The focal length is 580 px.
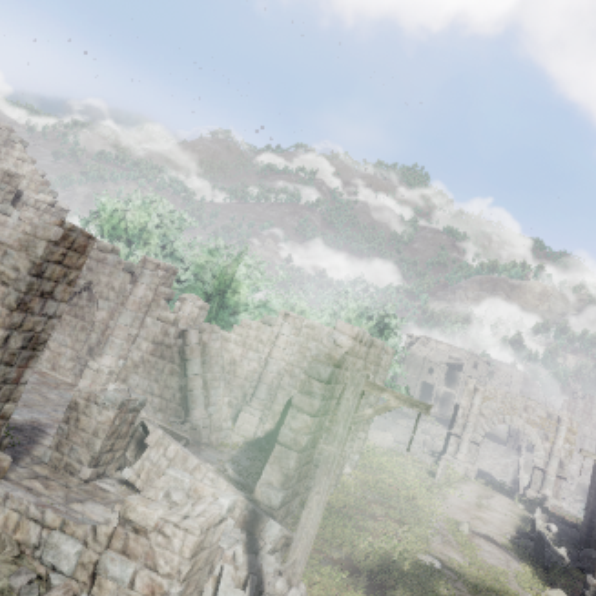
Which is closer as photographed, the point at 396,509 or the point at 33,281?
the point at 33,281

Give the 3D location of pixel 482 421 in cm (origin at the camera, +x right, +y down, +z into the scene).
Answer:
(1273, 811, 4084)

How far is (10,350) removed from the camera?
11.4 m

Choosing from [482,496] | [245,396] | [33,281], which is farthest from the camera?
[482,496]

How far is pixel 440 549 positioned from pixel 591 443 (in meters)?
54.4

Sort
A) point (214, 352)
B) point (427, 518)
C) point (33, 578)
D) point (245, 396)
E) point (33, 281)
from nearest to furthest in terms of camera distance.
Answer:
point (33, 578) → point (33, 281) → point (427, 518) → point (214, 352) → point (245, 396)

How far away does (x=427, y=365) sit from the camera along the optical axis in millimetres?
79831

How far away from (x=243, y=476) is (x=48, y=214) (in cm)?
2024

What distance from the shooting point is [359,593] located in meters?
15.0

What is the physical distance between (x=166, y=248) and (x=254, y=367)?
2031 centimetres

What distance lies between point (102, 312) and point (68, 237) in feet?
52.4

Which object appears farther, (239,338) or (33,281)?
(239,338)

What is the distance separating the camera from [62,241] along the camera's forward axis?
11.5 meters

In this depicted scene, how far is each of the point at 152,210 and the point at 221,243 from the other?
10.5m

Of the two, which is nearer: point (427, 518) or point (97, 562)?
point (97, 562)

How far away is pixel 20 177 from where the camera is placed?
30.2 meters

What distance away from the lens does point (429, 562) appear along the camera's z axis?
60.0 ft

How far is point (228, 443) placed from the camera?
81.7 feet

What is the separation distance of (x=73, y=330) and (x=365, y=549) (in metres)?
16.1

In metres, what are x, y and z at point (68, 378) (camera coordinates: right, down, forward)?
(-9.65, 3.11, 26.89)

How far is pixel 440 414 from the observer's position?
8195cm

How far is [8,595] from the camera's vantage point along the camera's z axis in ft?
32.2

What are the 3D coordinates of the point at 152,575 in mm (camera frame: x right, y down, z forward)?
(-2106, 4003, 9835)
